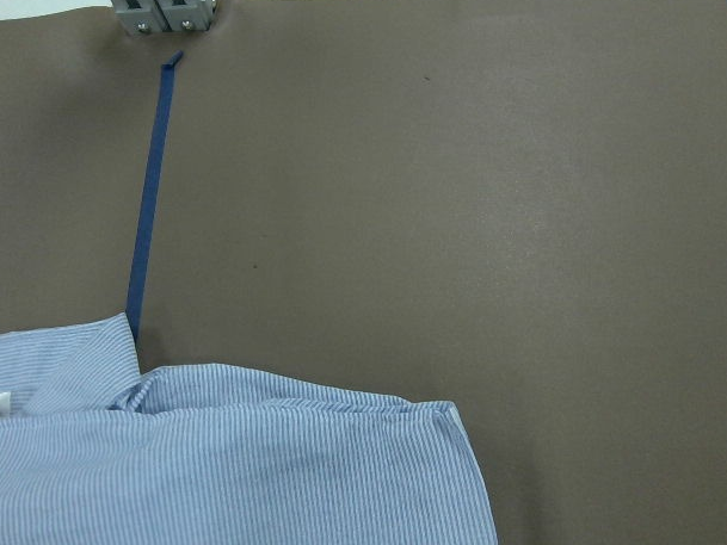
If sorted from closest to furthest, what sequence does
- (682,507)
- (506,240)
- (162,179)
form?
(682,507) → (506,240) → (162,179)

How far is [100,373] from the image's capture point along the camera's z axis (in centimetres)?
31.9

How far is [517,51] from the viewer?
1.254 ft

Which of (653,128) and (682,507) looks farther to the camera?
(653,128)

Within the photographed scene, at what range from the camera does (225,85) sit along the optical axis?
39.2cm

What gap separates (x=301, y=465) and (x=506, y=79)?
0.280 m

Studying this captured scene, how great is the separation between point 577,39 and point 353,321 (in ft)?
0.823

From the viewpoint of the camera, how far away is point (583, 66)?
1.227ft

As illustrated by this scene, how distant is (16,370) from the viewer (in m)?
0.328

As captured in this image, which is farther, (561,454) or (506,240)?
(506,240)

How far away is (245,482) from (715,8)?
0.437 metres

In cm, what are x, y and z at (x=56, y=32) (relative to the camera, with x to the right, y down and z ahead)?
(-23.4, -18.3, 42.1)

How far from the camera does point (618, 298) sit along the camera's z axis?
1.035 ft

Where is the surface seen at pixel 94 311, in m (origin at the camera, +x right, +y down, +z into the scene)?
(-0.165, 0.024, 0.339)

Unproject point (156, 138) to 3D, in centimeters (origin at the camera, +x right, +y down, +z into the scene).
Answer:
(-14.2, -9.2, 38.0)

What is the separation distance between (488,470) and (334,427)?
84 millimetres

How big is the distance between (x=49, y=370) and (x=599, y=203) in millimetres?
345

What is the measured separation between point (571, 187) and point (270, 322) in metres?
0.202

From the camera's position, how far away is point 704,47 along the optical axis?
37.2 cm

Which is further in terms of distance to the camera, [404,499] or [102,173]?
[102,173]

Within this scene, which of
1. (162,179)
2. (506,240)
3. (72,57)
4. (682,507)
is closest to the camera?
(682,507)

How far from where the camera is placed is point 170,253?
0.349 meters

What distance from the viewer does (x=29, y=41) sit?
1.383 feet
